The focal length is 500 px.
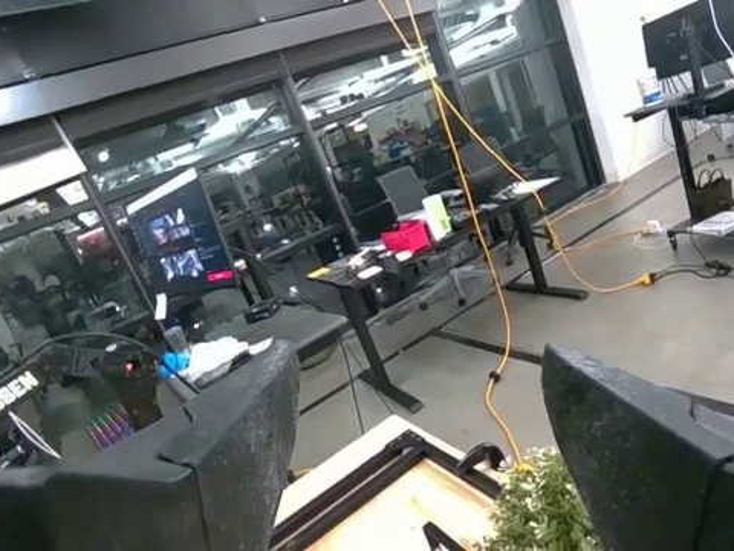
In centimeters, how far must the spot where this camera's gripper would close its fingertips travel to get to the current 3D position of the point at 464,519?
70.7

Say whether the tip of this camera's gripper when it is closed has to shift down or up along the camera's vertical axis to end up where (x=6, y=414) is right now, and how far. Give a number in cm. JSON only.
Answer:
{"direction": "down", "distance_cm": 14.6}

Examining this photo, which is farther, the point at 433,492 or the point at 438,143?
the point at 438,143

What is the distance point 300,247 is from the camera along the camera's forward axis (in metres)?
3.73

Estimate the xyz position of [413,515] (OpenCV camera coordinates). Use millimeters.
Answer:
(73, 373, 766)

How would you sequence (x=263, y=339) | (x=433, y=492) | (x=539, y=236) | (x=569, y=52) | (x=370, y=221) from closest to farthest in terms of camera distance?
(x=433, y=492), (x=263, y=339), (x=370, y=221), (x=539, y=236), (x=569, y=52)

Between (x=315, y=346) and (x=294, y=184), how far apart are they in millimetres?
2799

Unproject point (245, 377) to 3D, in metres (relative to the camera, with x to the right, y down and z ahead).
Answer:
(-0.021, 0.018, 0.088)

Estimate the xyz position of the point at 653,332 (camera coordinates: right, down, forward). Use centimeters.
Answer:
(153.0, 30.6, 257.9)

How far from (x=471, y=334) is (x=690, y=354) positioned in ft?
4.43

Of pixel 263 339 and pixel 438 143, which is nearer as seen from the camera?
pixel 263 339

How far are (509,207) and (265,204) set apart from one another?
1.86 m

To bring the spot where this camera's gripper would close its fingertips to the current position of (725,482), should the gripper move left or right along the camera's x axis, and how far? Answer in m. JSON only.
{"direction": "right", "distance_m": 0.028}

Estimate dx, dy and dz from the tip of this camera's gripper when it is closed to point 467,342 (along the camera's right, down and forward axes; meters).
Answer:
(0.661, 0.428, 3.203)

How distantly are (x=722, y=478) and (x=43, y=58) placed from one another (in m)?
3.82

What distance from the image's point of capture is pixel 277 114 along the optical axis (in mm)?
3869

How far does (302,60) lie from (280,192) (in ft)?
3.40

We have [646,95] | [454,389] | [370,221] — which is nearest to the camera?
[454,389]

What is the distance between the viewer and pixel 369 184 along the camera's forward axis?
13.632ft

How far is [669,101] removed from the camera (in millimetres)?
3007

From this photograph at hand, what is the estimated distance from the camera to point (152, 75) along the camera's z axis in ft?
10.78

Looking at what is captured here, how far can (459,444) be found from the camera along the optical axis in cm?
232.8

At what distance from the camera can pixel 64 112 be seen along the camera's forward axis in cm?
313.7

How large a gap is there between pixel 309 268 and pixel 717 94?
283.1cm

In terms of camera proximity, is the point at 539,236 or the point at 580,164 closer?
the point at 539,236

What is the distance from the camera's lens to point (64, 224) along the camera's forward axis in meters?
3.30

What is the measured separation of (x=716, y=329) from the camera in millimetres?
2387
